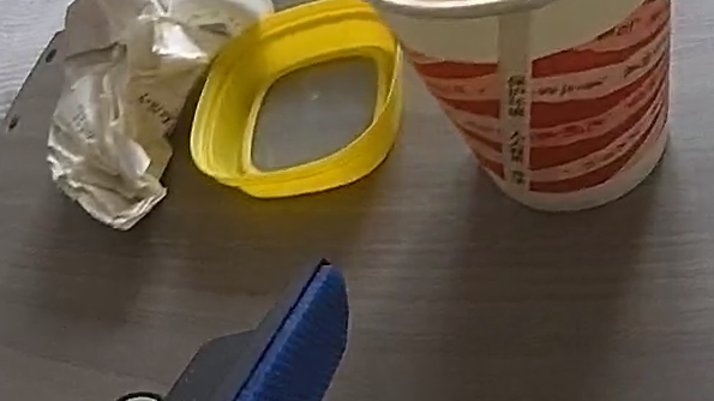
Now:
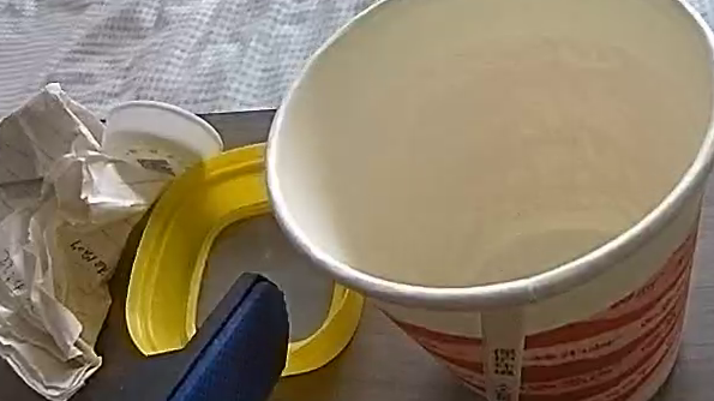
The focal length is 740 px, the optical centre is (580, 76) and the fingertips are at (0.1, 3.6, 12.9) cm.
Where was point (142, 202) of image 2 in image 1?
[204, 56]
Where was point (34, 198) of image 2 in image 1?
[105, 63]
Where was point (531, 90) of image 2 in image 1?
out of view
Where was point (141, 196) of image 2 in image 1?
[203, 51]
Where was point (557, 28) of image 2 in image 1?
out of view
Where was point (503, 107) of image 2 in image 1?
out of view
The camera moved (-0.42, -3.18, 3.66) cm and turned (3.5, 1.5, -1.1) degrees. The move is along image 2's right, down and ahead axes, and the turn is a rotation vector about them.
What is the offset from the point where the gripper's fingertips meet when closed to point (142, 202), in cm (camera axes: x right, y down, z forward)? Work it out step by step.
Match in image 1: (204, 56)
Lens distortion: too large to triangulate
Depth by eye ≈ 18.2 cm
Right of the camera ≈ -12.5 cm
Down from the camera ≈ 3.6 cm
From the fingertips = (right, down, depth) − fingertips = (-12.5, 3.6, 18.2) − (0.1, 3.6, 12.9) = (-12.6, 0.0, 5.3) cm
If I closed now, would that point be between the fingertips? no
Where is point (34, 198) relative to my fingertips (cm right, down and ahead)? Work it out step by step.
Match in image 1: (105, 63)
Lens distortion: too large to triangulate
Depth by eye ≈ 17.3 cm
Right of the camera ≈ -16.2 cm
Down from the camera ≈ 3.6 cm
From the fingertips = (right, down, depth) − fingertips = (-16.2, 3.6, 17.3) − (0.1, 3.6, 12.9) = (-16.3, 0.0, 4.4) cm
If I closed now, would that point be between the fingertips? no
